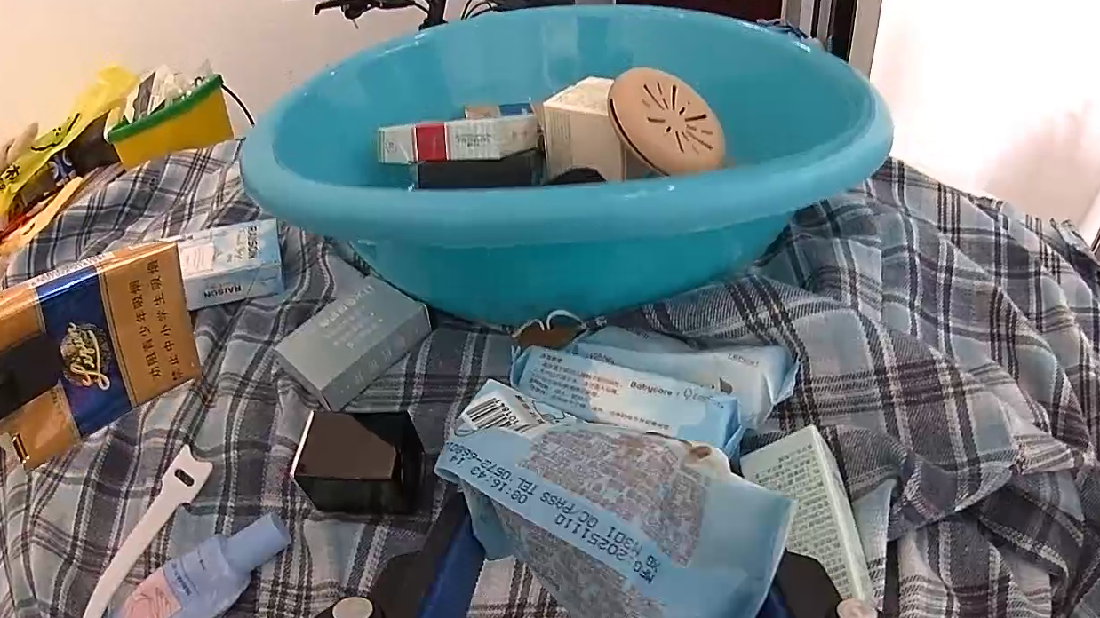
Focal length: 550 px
[request] Give me the depth of the crinkled blue plastic packet seen at x=760, y=376. Give it in cm. Just the number.
[reply] 18.0
[request] The blue plastic basin seen at x=804, y=122 and the soft blue wipes packet seen at x=661, y=548: which of them is farther from the lens?
[reply] blue plastic basin
[request] Estimate the soft blue wipes packet seen at x=661, y=548's real width, not how big it looks in the image. Give it in cm. Just the number.
[reply] 3.6
